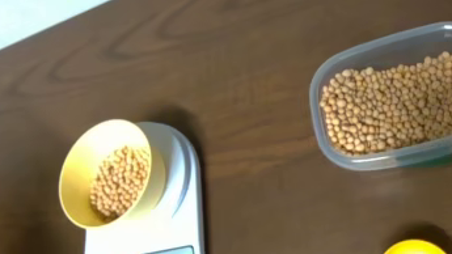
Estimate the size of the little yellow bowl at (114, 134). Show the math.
Actual size ≈ 10.8 cm
Edge pixels: (96, 126), (122, 221)
Size in the image = √((122 - 96)² + (221 - 126)²) = 98 px
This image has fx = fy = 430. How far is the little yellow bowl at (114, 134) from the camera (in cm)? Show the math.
Distance = focal length · actual size / size in the image = 430 · 10.8 / 98 = 47.4 cm
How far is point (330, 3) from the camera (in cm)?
51.2
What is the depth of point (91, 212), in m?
0.46
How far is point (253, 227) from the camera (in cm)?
45.5
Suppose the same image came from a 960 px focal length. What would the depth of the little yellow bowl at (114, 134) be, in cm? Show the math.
Distance = focal length · actual size / size in the image = 960 · 10.8 / 98 = 105.8 cm
